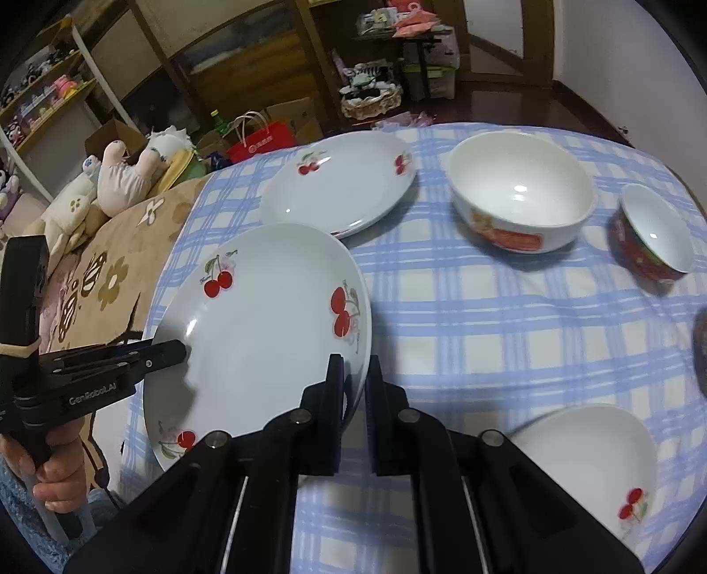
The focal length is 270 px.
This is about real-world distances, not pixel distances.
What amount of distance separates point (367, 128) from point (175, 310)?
3.710ft

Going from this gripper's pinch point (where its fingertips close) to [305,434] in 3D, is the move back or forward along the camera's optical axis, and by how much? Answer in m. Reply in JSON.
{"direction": "back", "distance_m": 0.058}

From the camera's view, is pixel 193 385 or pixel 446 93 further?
pixel 446 93

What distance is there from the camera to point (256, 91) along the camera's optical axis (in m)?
1.018

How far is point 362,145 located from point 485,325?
0.887 ft

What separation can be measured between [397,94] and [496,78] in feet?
3.335

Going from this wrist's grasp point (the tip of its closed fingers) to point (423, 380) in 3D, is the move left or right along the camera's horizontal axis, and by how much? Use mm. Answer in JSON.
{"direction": "right", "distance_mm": 49}

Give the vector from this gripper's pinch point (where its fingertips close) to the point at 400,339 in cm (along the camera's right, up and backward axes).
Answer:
(3.4, 0.1, -7.1)

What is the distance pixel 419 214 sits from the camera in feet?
0.824

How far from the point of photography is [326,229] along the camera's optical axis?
27.9 cm

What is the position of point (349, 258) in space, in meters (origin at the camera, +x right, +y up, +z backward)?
(-0.002, 0.018, -0.140)

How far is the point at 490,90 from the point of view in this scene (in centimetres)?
121.2

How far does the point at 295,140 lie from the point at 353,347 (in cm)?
104.0

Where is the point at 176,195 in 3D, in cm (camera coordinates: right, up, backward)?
(-35.2, 19.4, -43.5)

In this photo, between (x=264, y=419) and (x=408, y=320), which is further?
(x=408, y=320)

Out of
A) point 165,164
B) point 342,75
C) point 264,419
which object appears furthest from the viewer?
point 342,75

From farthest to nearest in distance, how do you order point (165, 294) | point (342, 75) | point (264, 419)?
point (342, 75)
point (165, 294)
point (264, 419)

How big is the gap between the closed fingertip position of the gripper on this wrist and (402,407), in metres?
0.047

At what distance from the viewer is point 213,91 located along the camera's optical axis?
98.5 cm

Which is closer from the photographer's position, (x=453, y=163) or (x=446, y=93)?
(x=453, y=163)

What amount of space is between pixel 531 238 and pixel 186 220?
1.488 ft

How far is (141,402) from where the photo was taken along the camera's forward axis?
23.4 cm

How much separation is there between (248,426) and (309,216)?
22.9 cm

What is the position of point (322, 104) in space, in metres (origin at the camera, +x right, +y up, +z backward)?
(-0.146, 0.903, -1.075)

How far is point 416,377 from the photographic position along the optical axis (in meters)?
0.185

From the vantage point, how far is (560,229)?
0.472ft

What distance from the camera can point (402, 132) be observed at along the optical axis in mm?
321
